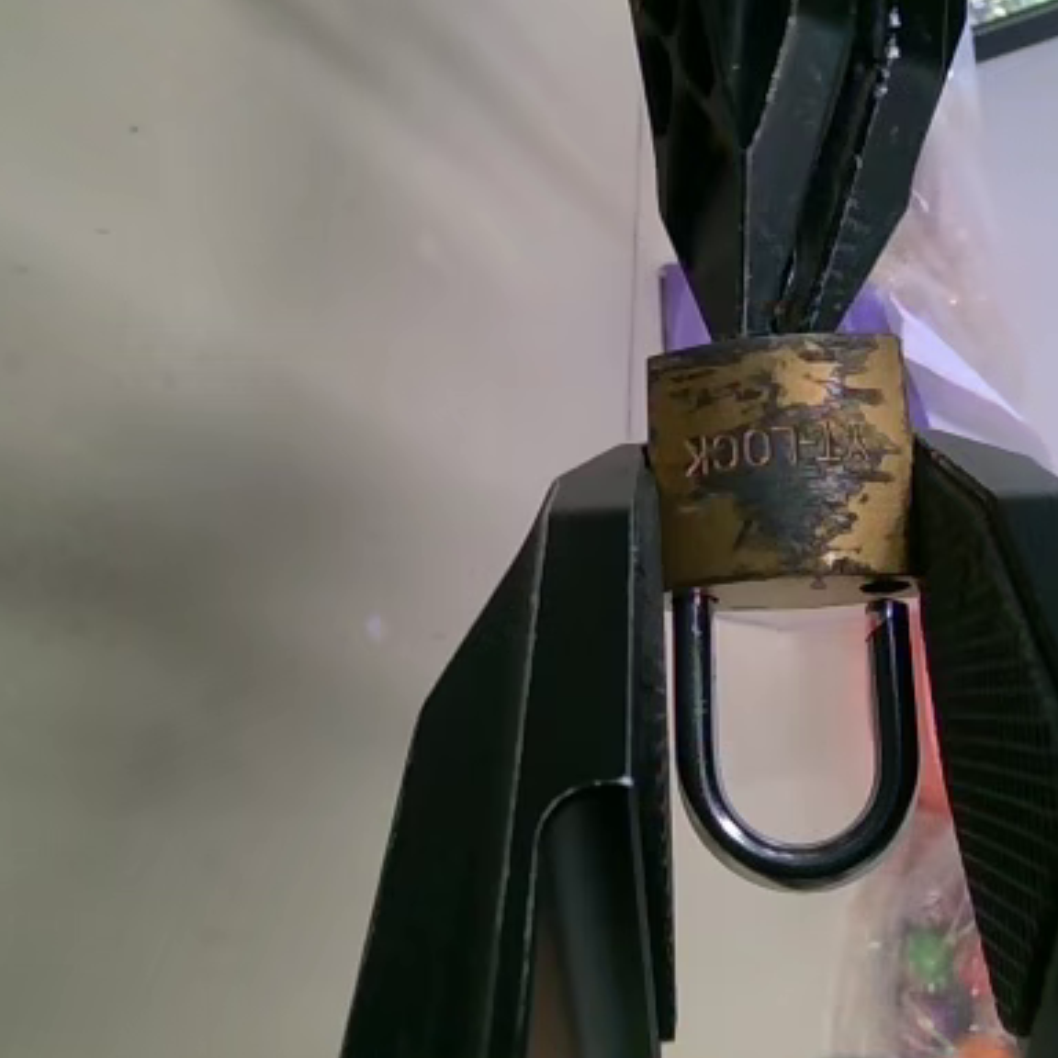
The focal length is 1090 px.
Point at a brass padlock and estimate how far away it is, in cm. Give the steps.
Location: (783, 444)
Edges: (656, 477), (910, 467)
Size in the image = sqrt((910 - 656)^2 + (477 - 467)^2) = 254 px
True size ≈ 2.2 cm
Depth = focal length * true size / size in the image = 1090 * 2.2 / 254 = 9.4 cm
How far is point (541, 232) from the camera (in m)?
0.319
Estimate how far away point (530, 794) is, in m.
0.061
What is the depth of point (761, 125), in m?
0.103
